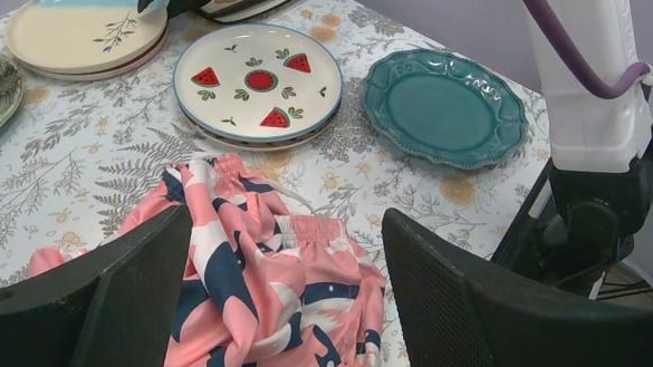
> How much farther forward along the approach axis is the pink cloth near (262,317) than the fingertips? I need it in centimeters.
2.9
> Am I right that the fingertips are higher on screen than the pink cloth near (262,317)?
yes
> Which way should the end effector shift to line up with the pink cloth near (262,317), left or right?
left
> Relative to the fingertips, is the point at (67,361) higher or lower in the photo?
lower
